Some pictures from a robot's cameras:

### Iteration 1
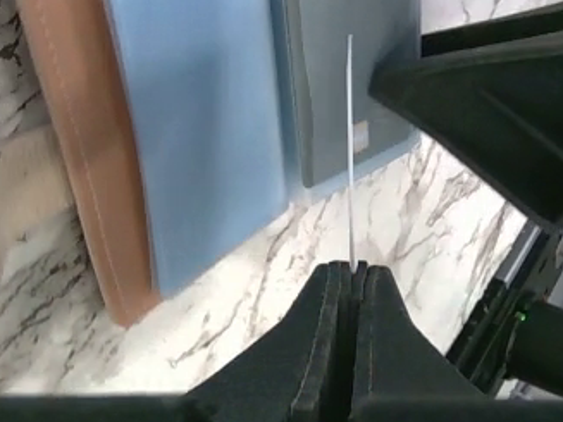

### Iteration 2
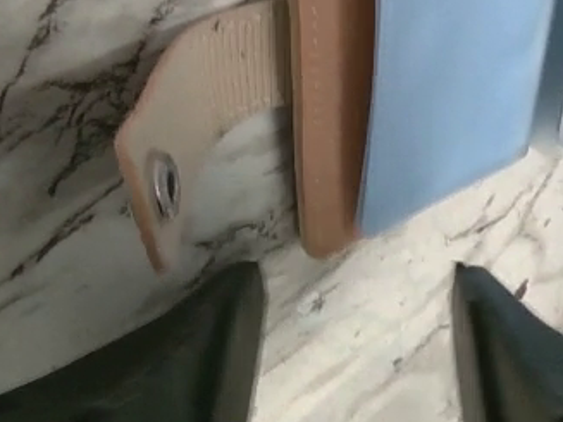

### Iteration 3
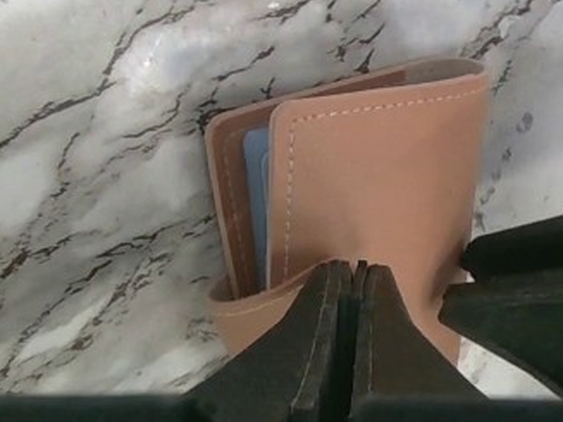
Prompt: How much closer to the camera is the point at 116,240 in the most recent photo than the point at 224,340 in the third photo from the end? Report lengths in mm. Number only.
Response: 88

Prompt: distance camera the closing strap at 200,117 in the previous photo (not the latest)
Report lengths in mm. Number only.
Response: 124

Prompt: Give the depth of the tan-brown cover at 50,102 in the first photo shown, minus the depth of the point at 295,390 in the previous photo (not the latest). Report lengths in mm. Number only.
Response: -30

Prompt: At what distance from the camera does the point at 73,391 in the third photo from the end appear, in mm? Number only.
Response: 202

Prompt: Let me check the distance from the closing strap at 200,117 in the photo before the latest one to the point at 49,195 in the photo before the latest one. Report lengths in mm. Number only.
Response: 28

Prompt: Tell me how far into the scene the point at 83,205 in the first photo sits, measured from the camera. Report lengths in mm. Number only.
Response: 176

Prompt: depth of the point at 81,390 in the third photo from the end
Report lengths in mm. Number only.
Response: 204

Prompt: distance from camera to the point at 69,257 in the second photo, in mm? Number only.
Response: 128

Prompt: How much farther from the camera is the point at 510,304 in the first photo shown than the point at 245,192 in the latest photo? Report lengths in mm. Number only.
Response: 305

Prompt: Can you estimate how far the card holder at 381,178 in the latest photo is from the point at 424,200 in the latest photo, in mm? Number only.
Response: 18

